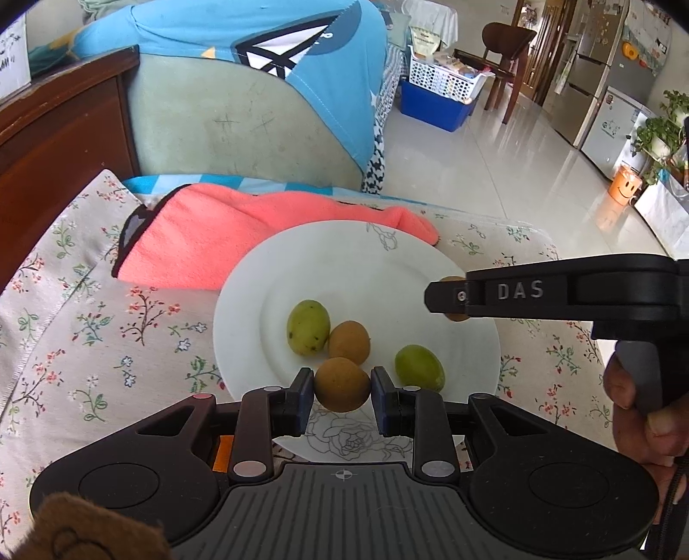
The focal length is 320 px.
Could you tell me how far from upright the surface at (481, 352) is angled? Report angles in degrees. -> 77 degrees
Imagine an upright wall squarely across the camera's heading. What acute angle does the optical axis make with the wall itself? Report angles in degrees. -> 43 degrees
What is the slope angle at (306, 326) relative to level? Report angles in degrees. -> 17 degrees
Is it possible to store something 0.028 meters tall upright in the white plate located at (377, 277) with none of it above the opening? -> no
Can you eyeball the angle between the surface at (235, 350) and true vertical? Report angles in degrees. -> 77 degrees
